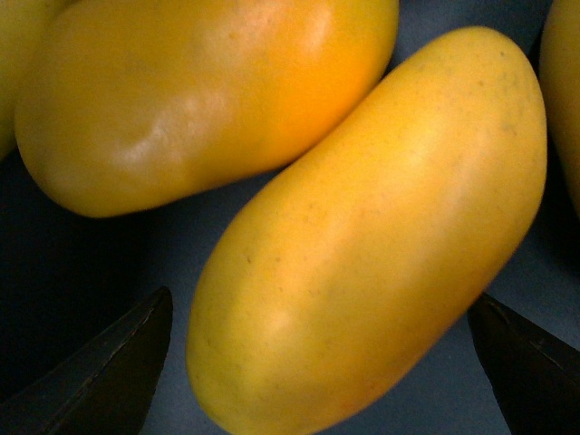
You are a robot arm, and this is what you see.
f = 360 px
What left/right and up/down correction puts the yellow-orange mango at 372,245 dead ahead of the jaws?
Right: 0.008 meters, up: 0.030 meters
